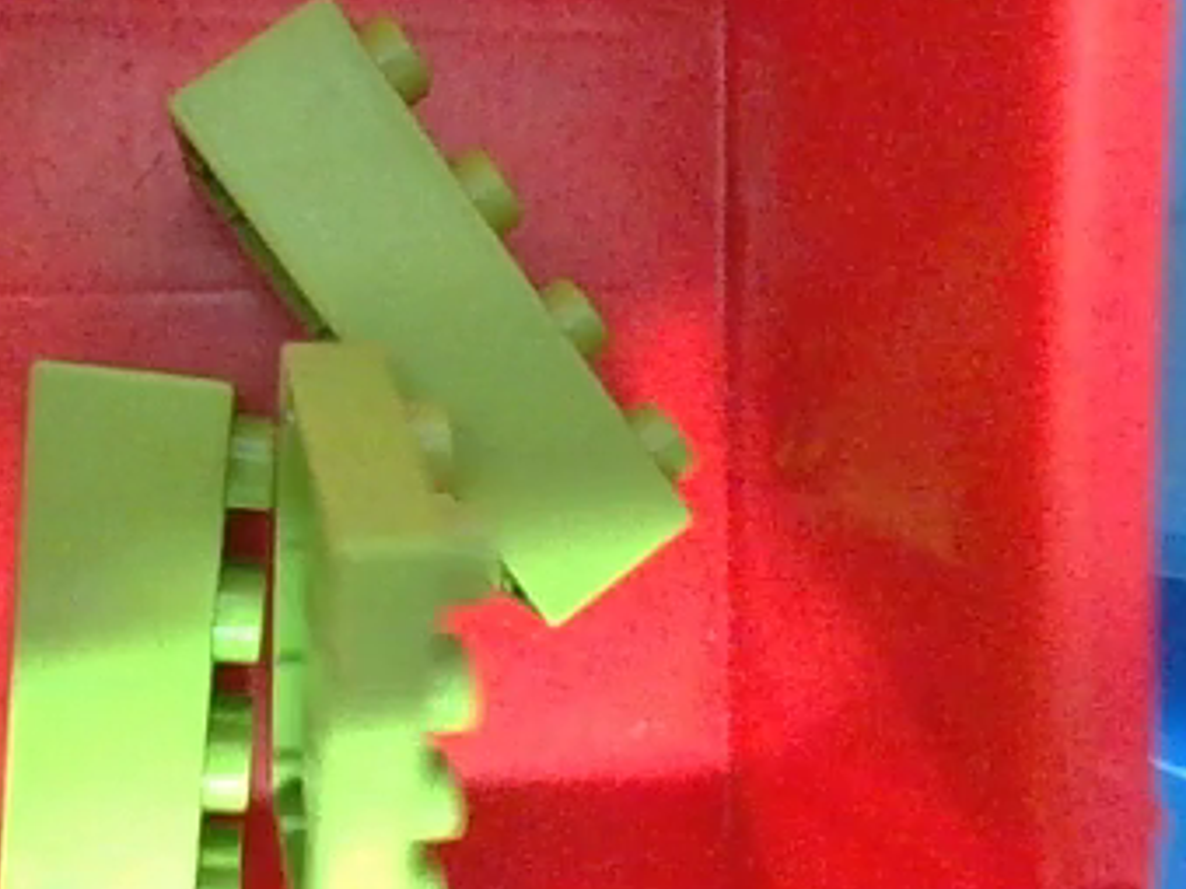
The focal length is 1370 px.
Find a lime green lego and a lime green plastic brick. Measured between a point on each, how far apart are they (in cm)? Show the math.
Lime green lego: pixel (379, 551), depth ≈ 10.0 cm
Lime green plastic brick: pixel (309, 148), depth ≈ 13.1 cm
Offset across the image ≈ 4.2 cm
Depth offset = 13.1 − 10.0 = 3.1 cm
Total distance = √(offset across the image² + depth offset²) = √(4.2² + 3.1²) = 5.2 cm
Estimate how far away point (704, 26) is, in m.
0.167
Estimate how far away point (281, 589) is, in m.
0.133
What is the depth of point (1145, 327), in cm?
10.3
